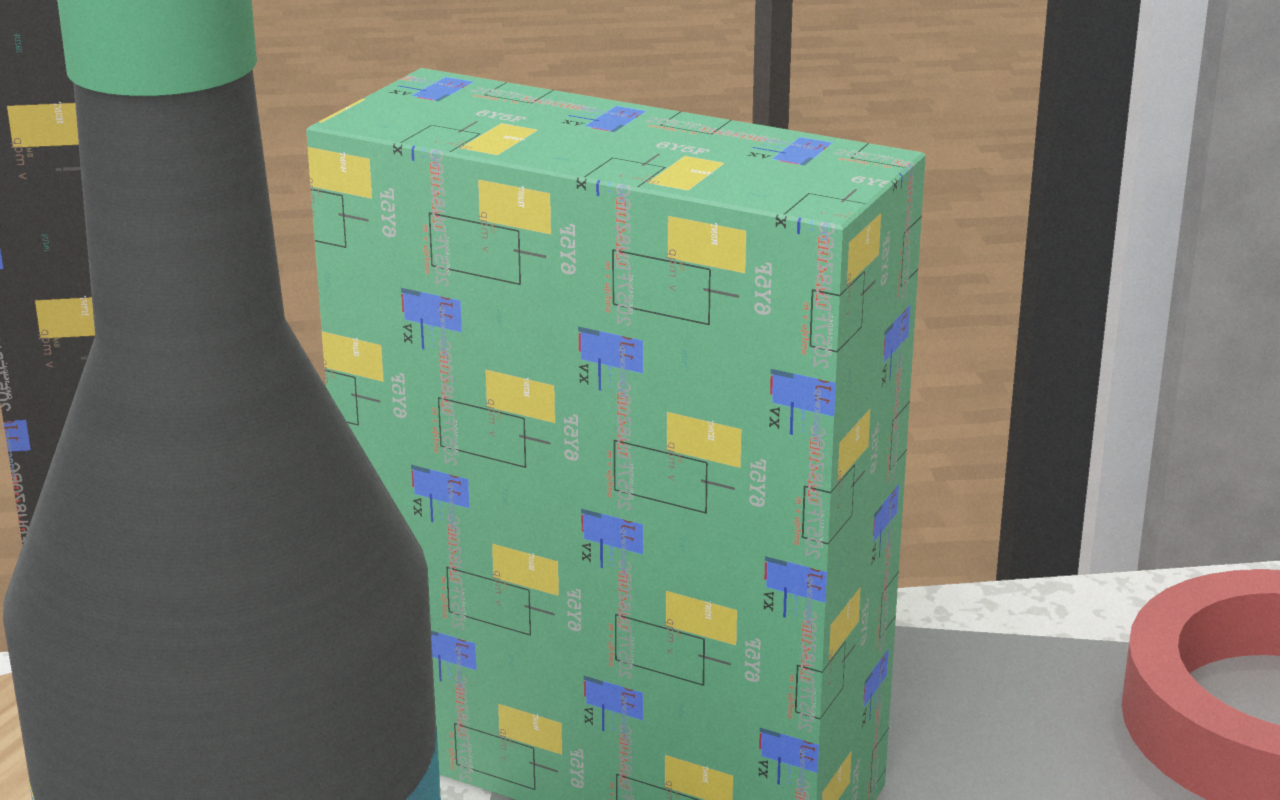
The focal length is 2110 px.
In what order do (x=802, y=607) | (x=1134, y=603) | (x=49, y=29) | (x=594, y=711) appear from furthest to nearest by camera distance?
1. (x=49, y=29)
2. (x=1134, y=603)
3. (x=594, y=711)
4. (x=802, y=607)

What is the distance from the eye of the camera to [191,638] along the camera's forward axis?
350mm

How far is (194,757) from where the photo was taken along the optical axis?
1.168ft

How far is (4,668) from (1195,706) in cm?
37.8

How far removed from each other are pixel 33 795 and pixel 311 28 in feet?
13.735

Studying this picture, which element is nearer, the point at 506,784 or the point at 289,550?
the point at 289,550

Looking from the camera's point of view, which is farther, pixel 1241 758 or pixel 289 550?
pixel 1241 758

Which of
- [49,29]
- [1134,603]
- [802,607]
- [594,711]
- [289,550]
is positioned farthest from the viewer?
[49,29]

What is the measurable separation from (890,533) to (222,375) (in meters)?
0.274

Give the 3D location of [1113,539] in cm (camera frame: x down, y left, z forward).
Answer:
(14.2, -48.2, 215.1)

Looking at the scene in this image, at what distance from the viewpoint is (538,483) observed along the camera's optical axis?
57.1cm

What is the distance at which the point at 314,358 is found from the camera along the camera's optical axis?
3035mm

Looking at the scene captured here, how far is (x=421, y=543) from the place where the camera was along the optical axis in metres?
0.600

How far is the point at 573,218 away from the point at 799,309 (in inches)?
2.49

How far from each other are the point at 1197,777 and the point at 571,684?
0.189 meters

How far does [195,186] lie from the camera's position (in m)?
0.335

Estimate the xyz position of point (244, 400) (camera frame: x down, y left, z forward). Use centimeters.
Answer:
(0.0, 6.6, 35.1)

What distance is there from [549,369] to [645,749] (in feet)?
0.381

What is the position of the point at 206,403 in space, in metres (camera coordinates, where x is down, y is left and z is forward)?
(0.001, 0.071, 0.348)

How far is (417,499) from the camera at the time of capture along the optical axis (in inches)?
23.38

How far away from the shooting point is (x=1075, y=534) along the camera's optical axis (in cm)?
230.2

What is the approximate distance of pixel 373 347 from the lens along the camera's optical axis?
1.897 ft

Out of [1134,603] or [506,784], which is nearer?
[506,784]
